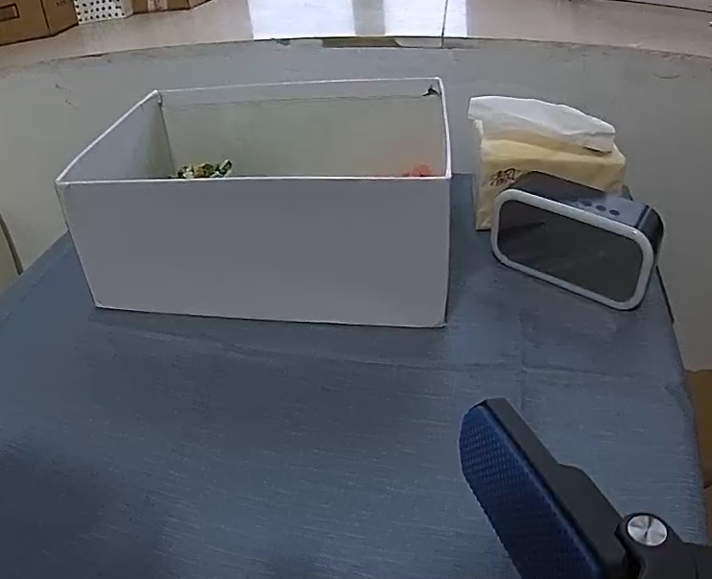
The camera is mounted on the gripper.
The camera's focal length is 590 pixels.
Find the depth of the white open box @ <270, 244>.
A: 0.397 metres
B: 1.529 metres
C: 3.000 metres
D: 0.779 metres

A

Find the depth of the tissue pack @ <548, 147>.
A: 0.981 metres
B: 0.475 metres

B

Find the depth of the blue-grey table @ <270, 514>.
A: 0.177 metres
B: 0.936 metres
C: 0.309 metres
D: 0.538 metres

C

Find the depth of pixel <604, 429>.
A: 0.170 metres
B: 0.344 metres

B

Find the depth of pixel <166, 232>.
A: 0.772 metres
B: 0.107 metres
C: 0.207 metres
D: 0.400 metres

D

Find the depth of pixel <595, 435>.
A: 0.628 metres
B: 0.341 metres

B

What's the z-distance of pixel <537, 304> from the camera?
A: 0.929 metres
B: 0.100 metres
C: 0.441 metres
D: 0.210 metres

C

